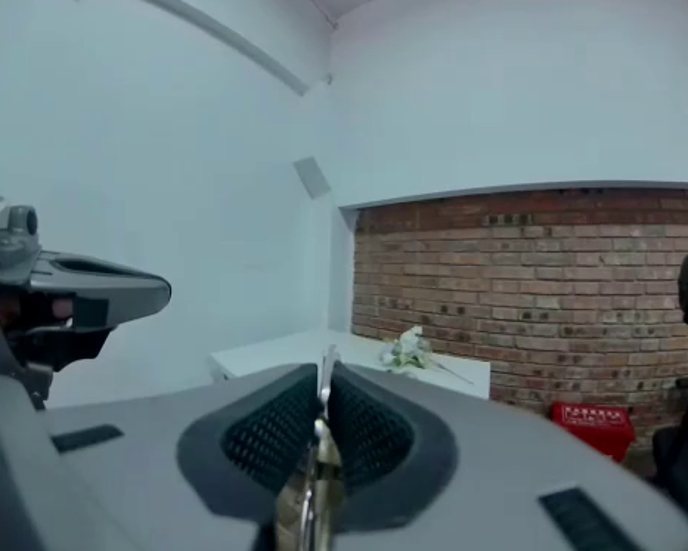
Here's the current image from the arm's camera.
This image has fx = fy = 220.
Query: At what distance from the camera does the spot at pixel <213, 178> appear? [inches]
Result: 29.1 in
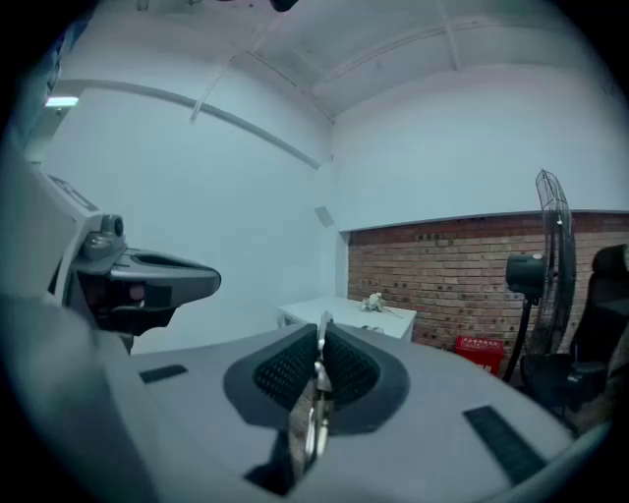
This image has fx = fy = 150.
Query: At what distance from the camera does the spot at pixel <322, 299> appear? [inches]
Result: 51.9 in
